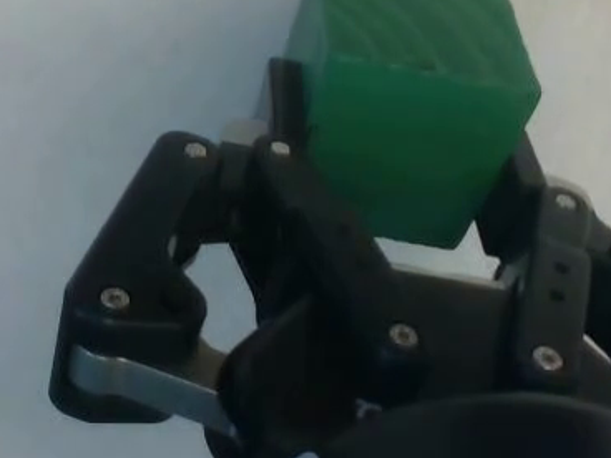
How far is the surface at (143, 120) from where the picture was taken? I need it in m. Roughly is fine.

Roughly 0.39 meters from the viewpoint.

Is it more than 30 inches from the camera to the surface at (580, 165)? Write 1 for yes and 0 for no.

0

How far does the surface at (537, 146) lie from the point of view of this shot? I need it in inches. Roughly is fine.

Estimated at 15 inches.

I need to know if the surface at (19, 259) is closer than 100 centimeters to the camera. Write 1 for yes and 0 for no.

1

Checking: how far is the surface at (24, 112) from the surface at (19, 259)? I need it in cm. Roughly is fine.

About 8 centimeters, straight-line.

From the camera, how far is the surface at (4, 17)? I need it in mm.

About 364 millimeters from the camera.

